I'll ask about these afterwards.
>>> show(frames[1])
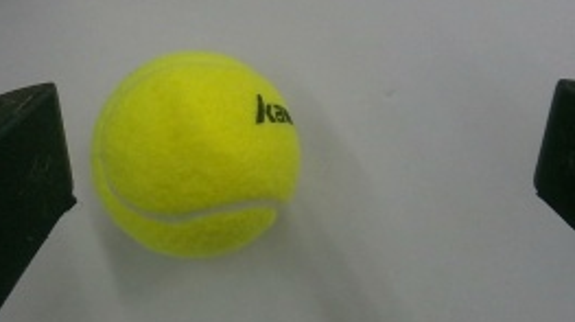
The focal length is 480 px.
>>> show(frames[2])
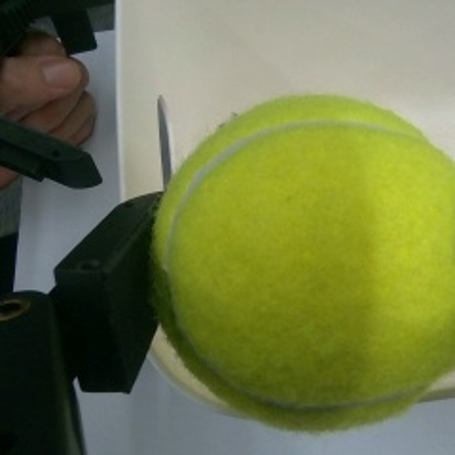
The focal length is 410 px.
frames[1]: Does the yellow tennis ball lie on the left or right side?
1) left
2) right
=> 1)
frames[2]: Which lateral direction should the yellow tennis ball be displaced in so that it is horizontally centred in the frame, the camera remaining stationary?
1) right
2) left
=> 2)
